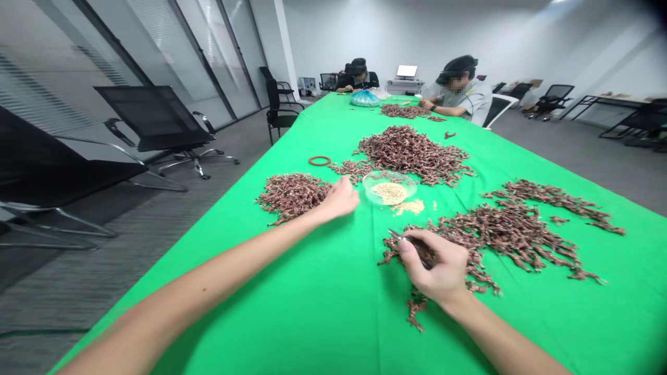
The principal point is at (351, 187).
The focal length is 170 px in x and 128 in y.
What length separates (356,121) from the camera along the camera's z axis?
104.7 cm

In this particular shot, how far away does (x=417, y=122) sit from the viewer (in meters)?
1.123

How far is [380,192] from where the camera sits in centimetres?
47.0

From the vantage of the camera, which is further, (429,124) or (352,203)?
(429,124)

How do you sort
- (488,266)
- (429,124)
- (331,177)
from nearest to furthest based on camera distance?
(488,266)
(331,177)
(429,124)

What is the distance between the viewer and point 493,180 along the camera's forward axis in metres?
0.567

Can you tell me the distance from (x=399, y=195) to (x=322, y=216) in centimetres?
24.3

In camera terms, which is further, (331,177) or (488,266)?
(331,177)

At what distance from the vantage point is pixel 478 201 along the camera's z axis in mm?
474

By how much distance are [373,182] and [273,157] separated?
1.299 feet

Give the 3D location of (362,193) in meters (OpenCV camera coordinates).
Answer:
(0.032, 0.024, 0.470)

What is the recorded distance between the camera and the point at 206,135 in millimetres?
1606

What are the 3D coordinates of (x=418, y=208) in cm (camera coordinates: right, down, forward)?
(18.0, 7.7, 44.2)

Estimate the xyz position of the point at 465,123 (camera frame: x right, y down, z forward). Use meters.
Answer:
(0.803, -0.593, 1.161)

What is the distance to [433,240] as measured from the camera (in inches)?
8.74

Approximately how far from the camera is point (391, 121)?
1.117 meters

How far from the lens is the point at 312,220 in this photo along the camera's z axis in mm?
282

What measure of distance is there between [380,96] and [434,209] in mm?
1839

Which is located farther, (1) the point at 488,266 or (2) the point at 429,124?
(2) the point at 429,124

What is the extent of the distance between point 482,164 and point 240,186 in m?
0.884

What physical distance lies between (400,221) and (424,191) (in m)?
0.173

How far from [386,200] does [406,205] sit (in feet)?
0.187

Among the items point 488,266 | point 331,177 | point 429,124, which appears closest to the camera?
point 488,266
